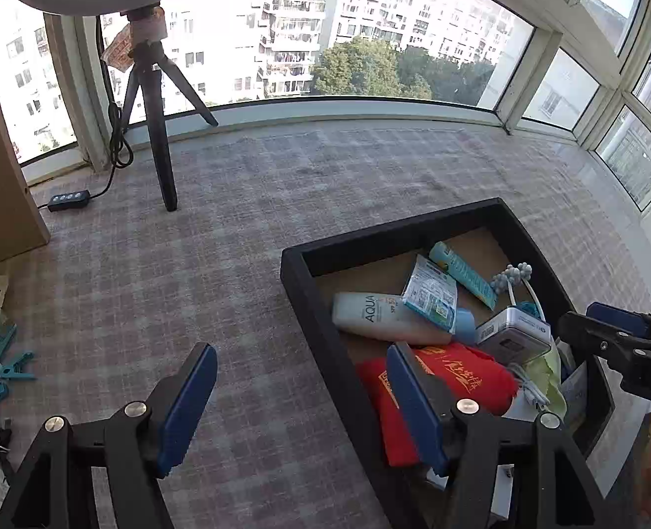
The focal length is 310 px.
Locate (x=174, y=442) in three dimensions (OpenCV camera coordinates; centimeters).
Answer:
(-3.9, 4.7, 6.3)

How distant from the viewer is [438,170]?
449 mm

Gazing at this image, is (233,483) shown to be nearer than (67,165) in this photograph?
Yes

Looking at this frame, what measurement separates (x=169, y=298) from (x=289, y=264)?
12.0 centimetres

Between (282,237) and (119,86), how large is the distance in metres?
0.312

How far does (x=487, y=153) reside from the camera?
534 mm

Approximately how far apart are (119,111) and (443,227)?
38.0cm

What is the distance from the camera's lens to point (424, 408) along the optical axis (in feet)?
0.253

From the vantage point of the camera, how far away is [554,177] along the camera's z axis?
0.585 m

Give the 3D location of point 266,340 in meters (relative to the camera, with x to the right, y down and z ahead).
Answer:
(-0.051, 0.066, 0.256)

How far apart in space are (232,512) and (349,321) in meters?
0.191

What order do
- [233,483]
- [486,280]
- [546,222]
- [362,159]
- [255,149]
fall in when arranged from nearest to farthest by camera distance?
[233,483] < [486,280] < [255,149] < [362,159] < [546,222]

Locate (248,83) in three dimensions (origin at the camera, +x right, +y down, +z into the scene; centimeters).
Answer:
(-11.1, -27.1, 38.6)

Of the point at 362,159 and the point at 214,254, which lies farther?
the point at 362,159

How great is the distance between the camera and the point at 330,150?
0.411m

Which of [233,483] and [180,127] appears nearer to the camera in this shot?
[233,483]

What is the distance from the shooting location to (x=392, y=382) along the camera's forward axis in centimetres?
10.4

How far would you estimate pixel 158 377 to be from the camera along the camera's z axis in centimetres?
21.6

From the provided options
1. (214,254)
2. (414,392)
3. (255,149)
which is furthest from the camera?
(255,149)

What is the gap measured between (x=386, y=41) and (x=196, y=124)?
33.9cm

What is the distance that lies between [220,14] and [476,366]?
479 mm

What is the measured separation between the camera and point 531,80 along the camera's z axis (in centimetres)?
51.7

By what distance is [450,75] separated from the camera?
508mm
